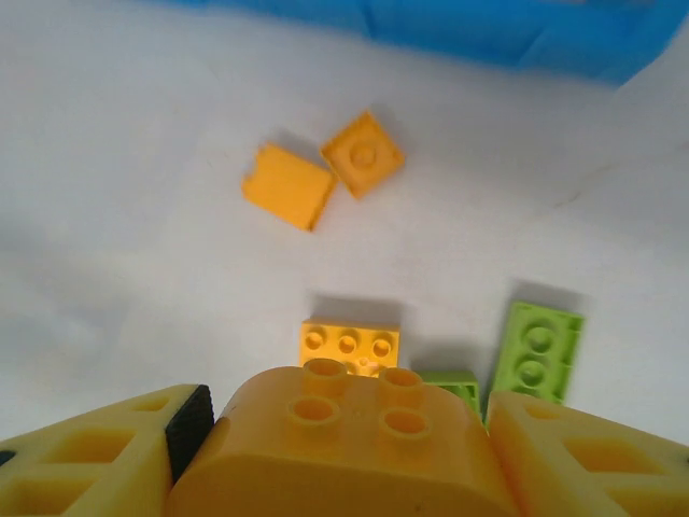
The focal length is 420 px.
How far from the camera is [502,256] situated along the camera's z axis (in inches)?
8.19

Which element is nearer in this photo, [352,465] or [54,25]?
[352,465]

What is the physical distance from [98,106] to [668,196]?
304 mm

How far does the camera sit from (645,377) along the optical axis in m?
0.20

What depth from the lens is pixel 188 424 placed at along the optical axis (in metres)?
0.08

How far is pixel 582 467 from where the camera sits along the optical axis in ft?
0.20

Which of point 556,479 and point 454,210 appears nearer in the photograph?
point 556,479

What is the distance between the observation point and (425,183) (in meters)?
0.21

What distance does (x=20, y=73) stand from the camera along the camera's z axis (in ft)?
0.83

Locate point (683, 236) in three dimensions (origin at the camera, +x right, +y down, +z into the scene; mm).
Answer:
(159, -10, 195)

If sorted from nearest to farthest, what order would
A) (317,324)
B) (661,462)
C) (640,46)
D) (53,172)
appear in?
(661,462), (640,46), (317,324), (53,172)

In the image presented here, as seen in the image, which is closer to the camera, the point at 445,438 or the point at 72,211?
the point at 445,438

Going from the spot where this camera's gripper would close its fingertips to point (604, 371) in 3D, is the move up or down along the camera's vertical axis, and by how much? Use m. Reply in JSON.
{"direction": "down", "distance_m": 0.020}

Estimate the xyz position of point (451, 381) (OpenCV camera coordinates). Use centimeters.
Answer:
(5.0, 5.7, 19.4)

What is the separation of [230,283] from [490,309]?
0.14 meters

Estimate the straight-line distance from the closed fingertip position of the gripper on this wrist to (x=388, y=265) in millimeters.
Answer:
129

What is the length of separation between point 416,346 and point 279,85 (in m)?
0.15

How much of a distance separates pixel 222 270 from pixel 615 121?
21.1 cm

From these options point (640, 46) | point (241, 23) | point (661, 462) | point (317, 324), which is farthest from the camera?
point (241, 23)

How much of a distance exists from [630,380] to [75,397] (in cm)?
30.0

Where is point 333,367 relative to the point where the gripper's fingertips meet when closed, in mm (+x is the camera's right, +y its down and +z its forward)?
(-3, -10, -2)

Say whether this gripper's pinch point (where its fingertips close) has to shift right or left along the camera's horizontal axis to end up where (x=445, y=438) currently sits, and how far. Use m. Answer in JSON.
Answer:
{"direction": "right", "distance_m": 0.017}

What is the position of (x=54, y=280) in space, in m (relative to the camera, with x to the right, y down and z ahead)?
(-0.171, 0.013, 0.249)

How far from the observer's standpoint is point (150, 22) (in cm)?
23.8

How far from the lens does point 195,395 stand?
8.6 cm

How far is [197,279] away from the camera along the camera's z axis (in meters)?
0.23

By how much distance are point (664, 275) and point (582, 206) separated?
0.05 metres
